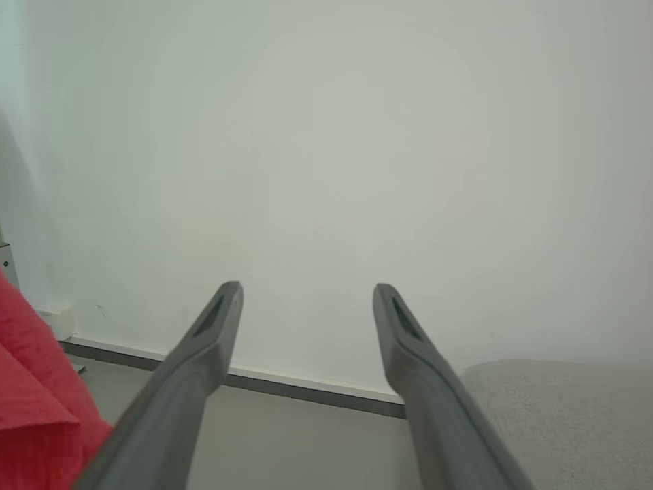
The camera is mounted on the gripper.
<question>Depth of point (x=457, y=336) from the viewer?
(A) 81.6 inches
(B) 48.7 inches
(C) 29.0 inches
(D) 136.9 inches</question>
<answer>C</answer>
<question>Please identify which of point (x=541, y=386) and point (x=607, y=288) is nearest the camera.
(A) point (x=607, y=288)
(B) point (x=541, y=386)</question>
<answer>B</answer>
<question>Compute the depth of point (x=151, y=108) in camera coordinates.
(A) 29.0 inches
(B) 60.2 inches
(C) 13.9 inches
(D) 125.1 inches</question>
<answer>A</answer>
<question>What's the depth to point (x=340, y=90)?
(A) 49.0 inches
(B) 14.0 inches
(C) 26.2 inches</question>
<answer>C</answer>
<question>Quick one: point (x=444, y=154) nearer the lens than point (x=288, y=340)?
(A) Yes
(B) No</question>
<answer>A</answer>
